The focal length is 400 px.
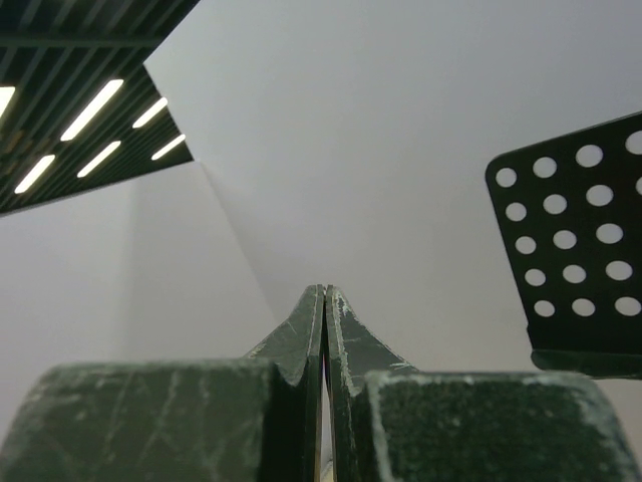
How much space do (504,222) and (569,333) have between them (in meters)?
0.158

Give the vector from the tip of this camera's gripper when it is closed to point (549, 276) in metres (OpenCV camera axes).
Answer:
(0.266, 0.018, 0.322)

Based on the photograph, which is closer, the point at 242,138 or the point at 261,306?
the point at 242,138

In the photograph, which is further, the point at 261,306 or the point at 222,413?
the point at 261,306

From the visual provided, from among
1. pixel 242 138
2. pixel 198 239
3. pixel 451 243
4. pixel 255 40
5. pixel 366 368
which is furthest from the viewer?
pixel 198 239

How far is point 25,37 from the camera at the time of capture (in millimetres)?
2036

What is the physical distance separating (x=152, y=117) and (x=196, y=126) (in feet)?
10.924

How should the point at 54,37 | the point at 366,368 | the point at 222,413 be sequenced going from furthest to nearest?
the point at 54,37 → the point at 366,368 → the point at 222,413

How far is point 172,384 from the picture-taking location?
0.033 metres

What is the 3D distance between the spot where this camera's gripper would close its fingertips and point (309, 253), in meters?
0.818

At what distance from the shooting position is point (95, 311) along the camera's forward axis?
2.649ft

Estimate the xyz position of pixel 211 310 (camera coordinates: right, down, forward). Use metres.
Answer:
(-0.296, 0.160, 0.990)

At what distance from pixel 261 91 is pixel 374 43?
11.17 inches

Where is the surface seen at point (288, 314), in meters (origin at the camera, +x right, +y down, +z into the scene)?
(-0.113, 0.188, 1.099)

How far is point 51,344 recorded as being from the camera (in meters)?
0.740

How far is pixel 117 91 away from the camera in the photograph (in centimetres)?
312.1

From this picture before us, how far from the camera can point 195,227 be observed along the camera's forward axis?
1007 millimetres

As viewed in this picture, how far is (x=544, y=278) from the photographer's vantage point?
0.475m

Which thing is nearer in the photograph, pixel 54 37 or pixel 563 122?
pixel 563 122

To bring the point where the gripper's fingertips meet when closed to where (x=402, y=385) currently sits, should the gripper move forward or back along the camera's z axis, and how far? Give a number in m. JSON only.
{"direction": "back", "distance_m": 0.117}

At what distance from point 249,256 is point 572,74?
0.823 m

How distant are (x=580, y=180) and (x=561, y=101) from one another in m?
0.232

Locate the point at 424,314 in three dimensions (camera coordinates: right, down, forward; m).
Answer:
(0.208, 0.147, 0.858)

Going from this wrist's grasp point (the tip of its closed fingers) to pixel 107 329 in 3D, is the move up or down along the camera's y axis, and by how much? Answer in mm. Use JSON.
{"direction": "down", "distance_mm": 154}

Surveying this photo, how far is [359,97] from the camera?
742mm

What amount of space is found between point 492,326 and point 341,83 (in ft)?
1.836

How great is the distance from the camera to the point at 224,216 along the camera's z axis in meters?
1.073
